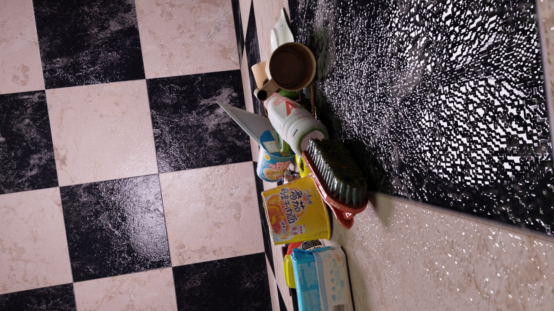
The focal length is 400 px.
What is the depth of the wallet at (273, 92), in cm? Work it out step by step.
Edge pixels: (280, 87), (265, 114)
Actual size across the view ≈ 7.7 cm
Size in pixels = sqrt((280 - 265)^2 + (114 - 87)^2) = 31 px
Distance = focal length * actual size / size in pixels = 400 * 7.7 / 31 = 99.4 cm
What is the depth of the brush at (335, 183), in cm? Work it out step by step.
Edge pixels: (311, 138), (360, 212)
Actual size across the view ≈ 12.2 cm
Size in pixels = sqrt((360 - 311)^2 + (212 - 138)^2) = 89 px
Distance = focal length * actual size / size in pixels = 400 * 12.2 / 89 = 54.8 cm
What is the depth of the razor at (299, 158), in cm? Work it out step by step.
Edge pixels: (302, 104), (302, 171)
Actual size across the view ≈ 13.3 cm
Size in pixels = 171 - 104 = 67 px
Distance = focal length * actual size / size in pixels = 400 * 13.3 / 67 = 79.4 cm
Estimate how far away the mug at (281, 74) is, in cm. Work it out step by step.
Edge pixels: (256, 97), (309, 49)
Actual size across the view ≈ 13.3 cm
Size in pixels = sqrt((309 - 256)^2 + (97 - 49)^2) = 72 px
Distance = focal length * actual size / size in pixels = 400 * 13.3 / 72 = 73.9 cm
